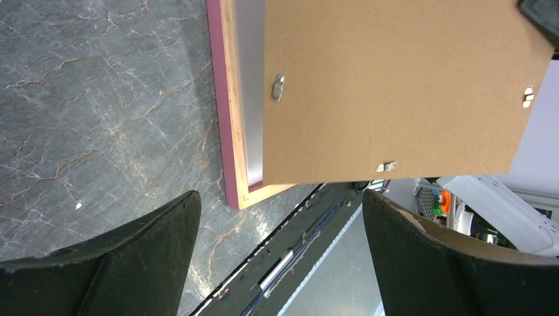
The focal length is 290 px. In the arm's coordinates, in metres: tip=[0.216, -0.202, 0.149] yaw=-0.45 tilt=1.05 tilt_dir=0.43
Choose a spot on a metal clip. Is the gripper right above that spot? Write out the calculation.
Metal clip: at (280, 78)
Where the gripper would land: (157, 164)
Gap right in the image ≈ 0.090 m
Gap up in the image ≈ 0.074 m
Image right, in the arm's axes = (cos(yaw), sin(yaw)) = (cos(-0.45), sin(-0.45)) = (0.900, -0.435)
Image up, in the arm's axes = (-sin(yaw), cos(yaw)) = (0.435, 0.900)
Move = gap right × image right + gap up × image up = 0.090 × (0.900, -0.435) + 0.074 × (0.435, 0.900) = (0.113, 0.027) m
New position = tip + move = (0.216, -0.202) + (0.113, 0.027) = (0.329, -0.175) m
Length of the move = √(0.113² + 0.027²) = 0.116 m
Lined up (within 0.02 m)? 0.116 ≥ 0.02, so no
